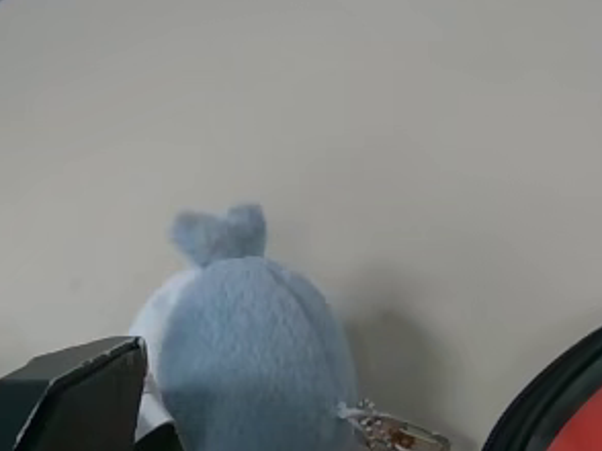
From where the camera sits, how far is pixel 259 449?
0.205 m

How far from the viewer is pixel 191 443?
0.664 feet

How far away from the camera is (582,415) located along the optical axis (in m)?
0.228

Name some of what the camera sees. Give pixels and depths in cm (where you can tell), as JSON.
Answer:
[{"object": "small pale bluish-white plush", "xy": [254, 384], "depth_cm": 20.5}, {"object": "short metal chain", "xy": [400, 441]}]

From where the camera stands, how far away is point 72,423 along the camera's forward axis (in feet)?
0.252

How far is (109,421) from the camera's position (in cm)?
8.8

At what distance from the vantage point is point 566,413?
191 mm

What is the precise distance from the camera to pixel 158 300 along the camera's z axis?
0.222m

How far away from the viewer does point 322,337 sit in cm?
21.7
